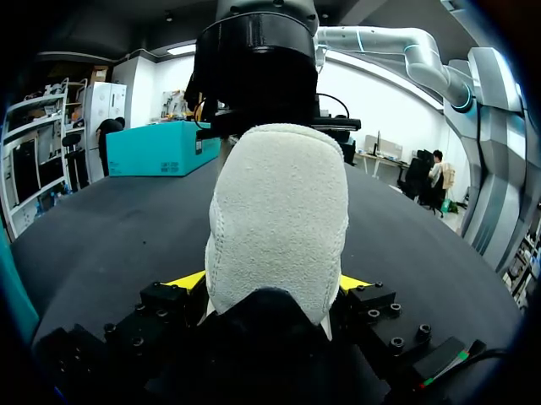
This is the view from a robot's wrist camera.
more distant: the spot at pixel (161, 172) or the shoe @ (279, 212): The spot at pixel (161, 172).
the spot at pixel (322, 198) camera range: 7 centimeters.
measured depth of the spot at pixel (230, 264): 7 centimeters.
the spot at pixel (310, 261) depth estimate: 7 centimeters.
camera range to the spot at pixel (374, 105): 262 centimeters.
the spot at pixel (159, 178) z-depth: 39 centimeters.
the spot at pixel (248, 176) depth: 7 centimeters.
